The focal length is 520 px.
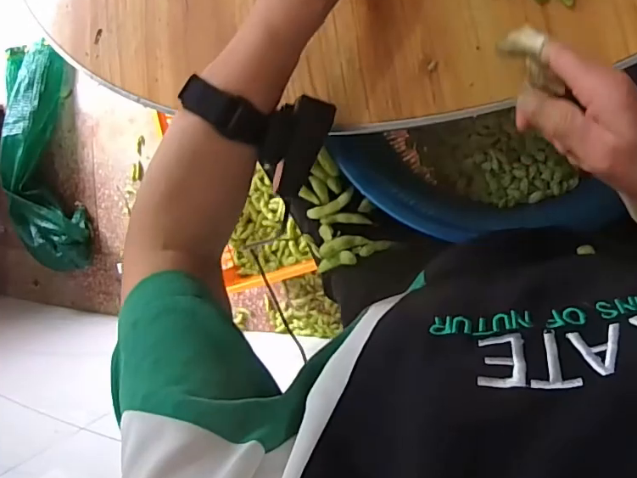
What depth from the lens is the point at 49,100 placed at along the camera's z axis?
153.4 cm

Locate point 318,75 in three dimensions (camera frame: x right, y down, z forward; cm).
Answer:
(-0.2, -12.5, 39.1)

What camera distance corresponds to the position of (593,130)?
0.256m

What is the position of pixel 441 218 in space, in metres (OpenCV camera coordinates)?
(0.120, -0.019, 0.503)

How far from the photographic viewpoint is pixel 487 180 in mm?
562

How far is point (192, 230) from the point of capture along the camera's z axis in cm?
32.7

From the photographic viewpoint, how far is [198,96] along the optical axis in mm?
328

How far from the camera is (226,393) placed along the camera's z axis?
25.7 cm

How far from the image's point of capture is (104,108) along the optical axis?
59.86 inches

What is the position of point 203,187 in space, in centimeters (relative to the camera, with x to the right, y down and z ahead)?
(-7.4, -3.0, 32.7)

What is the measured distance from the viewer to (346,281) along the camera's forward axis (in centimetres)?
56.3

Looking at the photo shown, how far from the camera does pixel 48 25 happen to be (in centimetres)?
50.1
